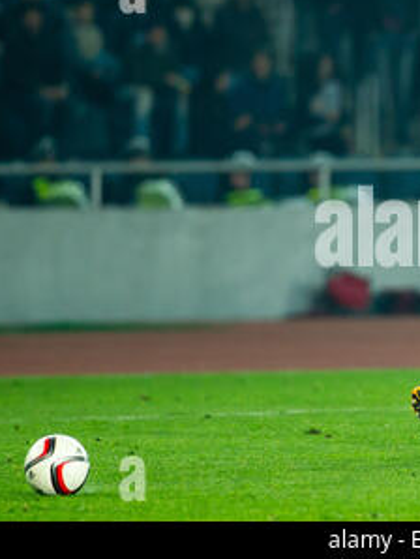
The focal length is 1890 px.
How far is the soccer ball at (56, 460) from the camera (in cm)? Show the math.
Opposite edges: (23, 464), (90, 464)
Actual size ≈ 28.6 cm
Size in pixels = 90 − 23 = 67 px
Distance from the camera = focal length × actual size / size in pixels = 1890 × 28.6 / 67 = 806.8 cm
